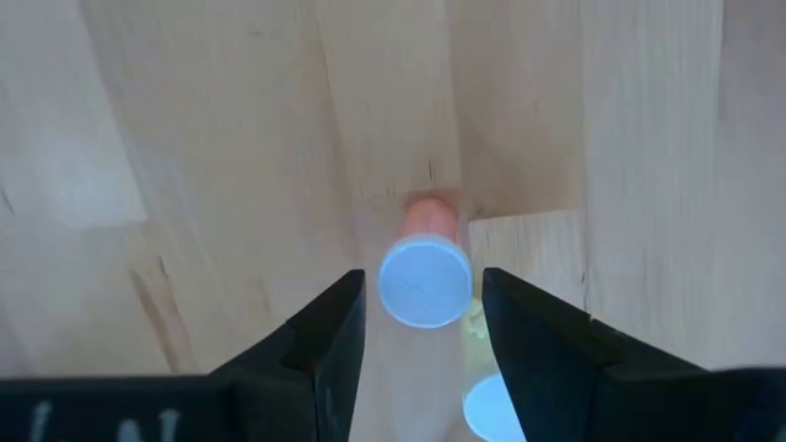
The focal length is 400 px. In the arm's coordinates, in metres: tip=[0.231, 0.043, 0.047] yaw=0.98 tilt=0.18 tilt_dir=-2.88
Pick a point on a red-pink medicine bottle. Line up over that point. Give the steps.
Red-pink medicine bottle: pixel (425, 280)
Going straight down, the gripper lands at: (430, 285)
Error right in the picture: about 0.000 m
Error up in the picture: about 0.004 m
Picture right, in the arm's axes = (cos(yaw), sin(yaw)) = (cos(0.98), sin(0.98)) = (0.557, 0.830)
Picture up, in the arm's axes = (-sin(yaw), cos(yaw)) = (-0.830, 0.557)
Move = error right * picture right + error up * picture up = 0.000 * (0.557, 0.830) + 0.004 * (-0.830, 0.557) = (-0.003, 0.002) m
Goal = tip + move = (0.231, 0.043) + (-0.003, 0.002) = (0.228, 0.045) m
Length of the move = sqrt((-0.003)^2 + 0.002^2) = 0.004 m
Lined up before the move (within 0.02 m)? 0.004 < 0.02, so yes
